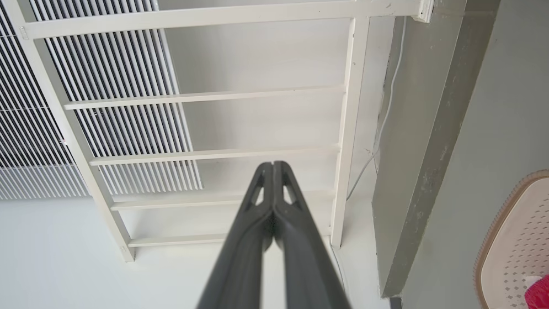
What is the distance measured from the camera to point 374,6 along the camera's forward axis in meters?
0.655

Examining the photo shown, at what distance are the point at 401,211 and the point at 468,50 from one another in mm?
509

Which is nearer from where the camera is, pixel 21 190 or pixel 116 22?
pixel 116 22

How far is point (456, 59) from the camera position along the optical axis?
1.956 ft

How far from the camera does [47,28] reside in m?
0.633

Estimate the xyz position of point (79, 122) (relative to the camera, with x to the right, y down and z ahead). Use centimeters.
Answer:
(-61.3, -10.0, 81.6)

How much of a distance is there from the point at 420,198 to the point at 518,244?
38.2 cm

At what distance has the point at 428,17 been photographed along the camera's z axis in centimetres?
65.9

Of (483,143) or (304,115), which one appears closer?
(483,143)

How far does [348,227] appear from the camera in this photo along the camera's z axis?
3.716ft

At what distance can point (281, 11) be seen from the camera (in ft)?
2.147

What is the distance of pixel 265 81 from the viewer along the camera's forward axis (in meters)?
0.999

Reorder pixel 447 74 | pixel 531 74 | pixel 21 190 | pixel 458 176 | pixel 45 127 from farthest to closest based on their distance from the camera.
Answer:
pixel 21 190 > pixel 45 127 > pixel 458 176 > pixel 447 74 > pixel 531 74

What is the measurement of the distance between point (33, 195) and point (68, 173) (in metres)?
0.254

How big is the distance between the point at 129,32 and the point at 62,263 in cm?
103.9

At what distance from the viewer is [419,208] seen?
83.3 cm

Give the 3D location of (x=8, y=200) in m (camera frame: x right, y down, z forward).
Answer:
(-1.250, 0.217, 1.189)

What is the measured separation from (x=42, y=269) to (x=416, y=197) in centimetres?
149.5

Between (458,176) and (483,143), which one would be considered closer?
(483,143)

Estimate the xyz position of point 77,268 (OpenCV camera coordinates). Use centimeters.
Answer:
(-84.0, 48.6, 111.2)

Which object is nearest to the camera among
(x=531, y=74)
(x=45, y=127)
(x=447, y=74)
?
(x=531, y=74)

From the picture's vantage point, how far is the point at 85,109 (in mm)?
802

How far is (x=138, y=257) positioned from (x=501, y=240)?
3.929 ft
